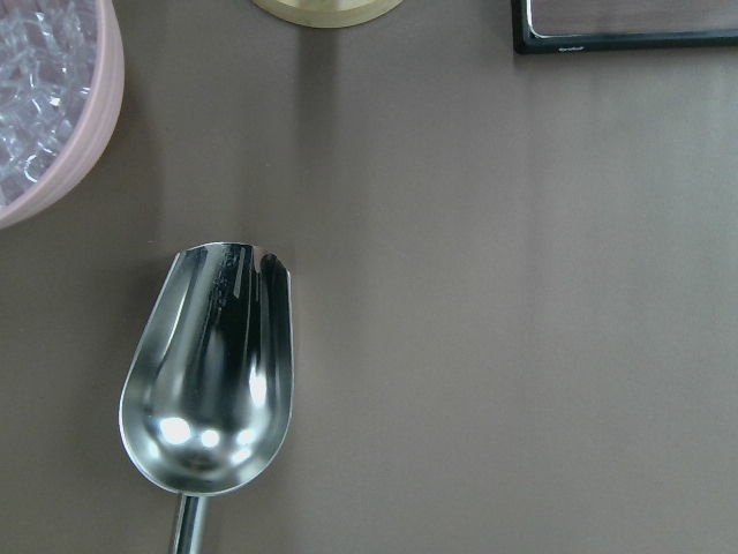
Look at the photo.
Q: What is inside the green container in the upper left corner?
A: The container there is pink, not green, and it holds clear, ice-like pieces.
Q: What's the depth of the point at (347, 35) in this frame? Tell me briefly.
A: The z-distance from the camera to the point at (347, 35) is 34.5 cm.
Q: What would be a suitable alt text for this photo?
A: A shiny metal scoop lies on a brownish-grey surface near a pink container of clear pieces.
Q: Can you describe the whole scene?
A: A shiny metal scoop rests on a plain brownish-grey surface, with its handle running off the bottom edge. A pink round container filled with clear, ice-like pieces is at the upper left. Part of a pale yellowish round object and the corner of a dark-framed item show along the top edge.
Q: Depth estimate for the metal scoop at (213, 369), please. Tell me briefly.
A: The distance between the lens and the metal scoop at (213, 369) is 32.1 cm.
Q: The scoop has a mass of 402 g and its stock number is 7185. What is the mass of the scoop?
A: 402 g
